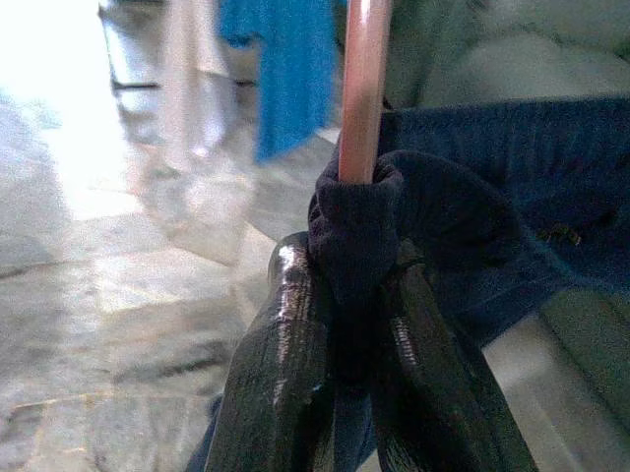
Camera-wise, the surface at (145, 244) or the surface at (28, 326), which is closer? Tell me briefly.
That would be the surface at (28, 326).

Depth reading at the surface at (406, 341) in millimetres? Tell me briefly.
Around 61 millimeters.

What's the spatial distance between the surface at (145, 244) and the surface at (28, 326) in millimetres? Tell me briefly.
Around 280 millimeters, point to point.

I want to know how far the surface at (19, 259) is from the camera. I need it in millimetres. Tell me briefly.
Around 875 millimeters.

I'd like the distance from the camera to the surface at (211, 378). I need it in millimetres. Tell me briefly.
Roughly 782 millimeters from the viewpoint.

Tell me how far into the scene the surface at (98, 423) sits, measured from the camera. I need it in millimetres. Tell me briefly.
About 699 millimeters from the camera.

